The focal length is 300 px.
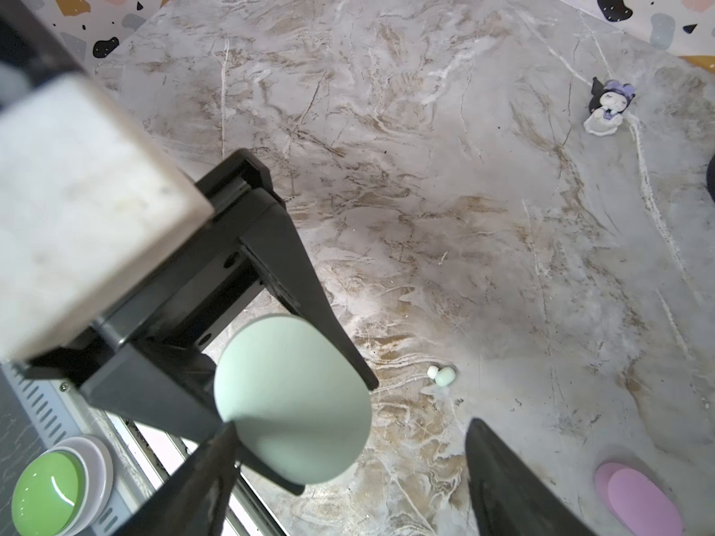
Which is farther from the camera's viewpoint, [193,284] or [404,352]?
[404,352]

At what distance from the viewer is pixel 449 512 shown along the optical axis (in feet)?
0.95

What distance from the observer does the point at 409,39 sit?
440 mm

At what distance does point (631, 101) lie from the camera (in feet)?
1.26

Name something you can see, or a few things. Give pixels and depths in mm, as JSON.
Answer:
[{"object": "green button", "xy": [51, 492], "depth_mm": 292}, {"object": "case", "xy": [292, 403], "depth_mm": 100}, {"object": "small figurine", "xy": [607, 106], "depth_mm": 353}]

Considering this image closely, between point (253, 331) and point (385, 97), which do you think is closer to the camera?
point (253, 331)

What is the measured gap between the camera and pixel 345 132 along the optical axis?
0.41 m

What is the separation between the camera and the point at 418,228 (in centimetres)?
36.4

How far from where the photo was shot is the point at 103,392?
0.09 meters

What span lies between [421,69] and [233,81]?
281mm

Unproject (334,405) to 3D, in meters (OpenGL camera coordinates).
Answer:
(-0.008, -0.045, -0.105)

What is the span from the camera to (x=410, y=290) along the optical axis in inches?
13.62

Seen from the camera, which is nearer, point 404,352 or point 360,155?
point 404,352

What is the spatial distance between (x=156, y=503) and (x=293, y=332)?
0.171ft

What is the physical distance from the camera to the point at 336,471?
0.10 metres

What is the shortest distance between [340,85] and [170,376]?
43.5cm

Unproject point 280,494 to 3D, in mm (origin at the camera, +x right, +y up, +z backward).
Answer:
(-78, -215, -304)

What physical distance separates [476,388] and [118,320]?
31.4cm
